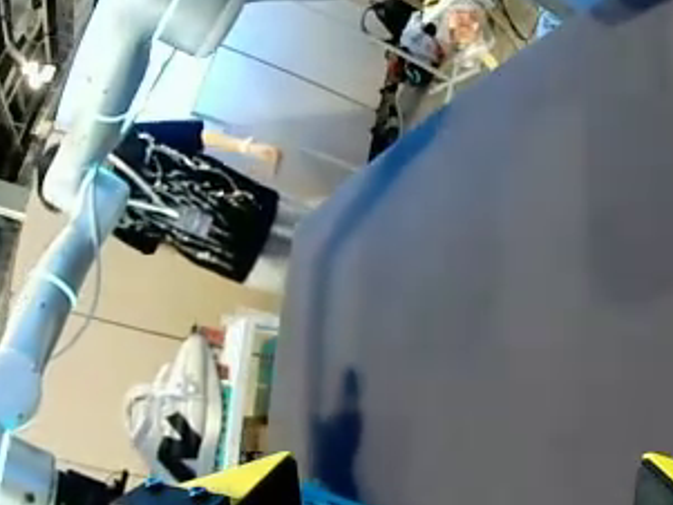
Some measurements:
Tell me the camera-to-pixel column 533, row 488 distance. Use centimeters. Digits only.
38.1

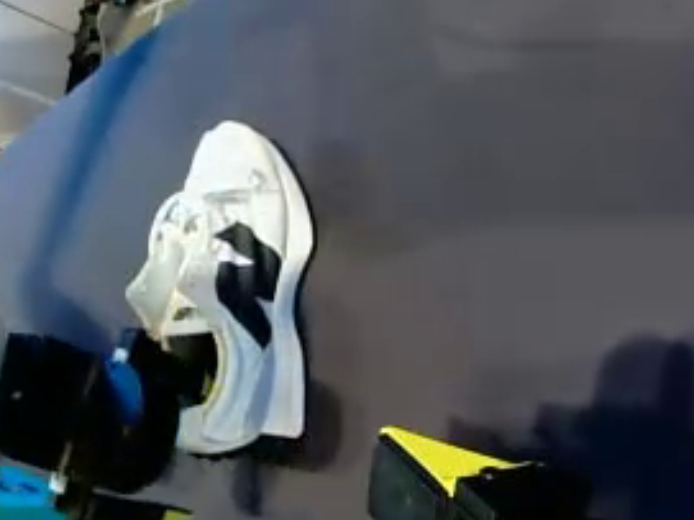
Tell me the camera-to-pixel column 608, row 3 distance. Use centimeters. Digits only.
33.8

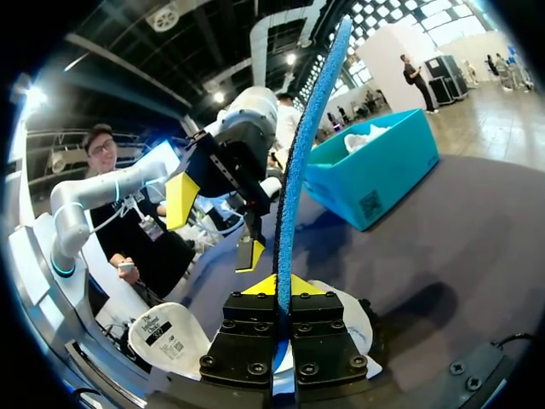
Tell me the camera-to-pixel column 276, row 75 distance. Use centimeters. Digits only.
612.6

